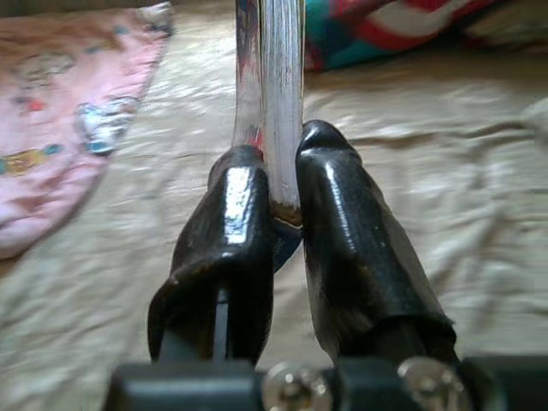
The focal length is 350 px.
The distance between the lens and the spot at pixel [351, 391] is 2.1 in.
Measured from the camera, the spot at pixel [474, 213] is 20.3 in away.
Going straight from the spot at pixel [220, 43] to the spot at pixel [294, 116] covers 40.5 in.
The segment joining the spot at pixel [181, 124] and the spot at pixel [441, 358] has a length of 29.3 in.
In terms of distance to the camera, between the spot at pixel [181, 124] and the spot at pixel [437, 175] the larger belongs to the spot at pixel [181, 124].
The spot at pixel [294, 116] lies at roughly 3.3 in from the camera.
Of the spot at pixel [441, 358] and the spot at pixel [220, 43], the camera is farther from the spot at pixel [220, 43].
